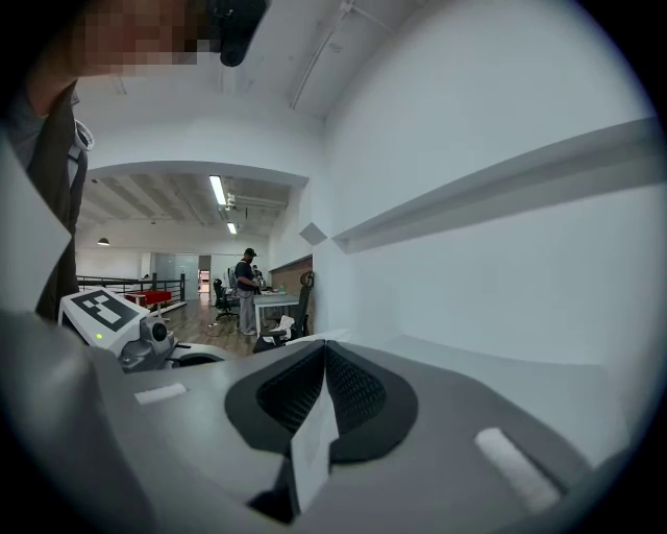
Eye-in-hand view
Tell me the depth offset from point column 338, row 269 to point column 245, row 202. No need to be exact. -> about 178 centimeters
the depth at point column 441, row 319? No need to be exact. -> about 71 centimeters
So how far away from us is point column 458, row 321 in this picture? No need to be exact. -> about 63 centimeters
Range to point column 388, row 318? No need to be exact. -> about 105 centimeters
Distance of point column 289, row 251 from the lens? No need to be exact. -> about 323 centimeters
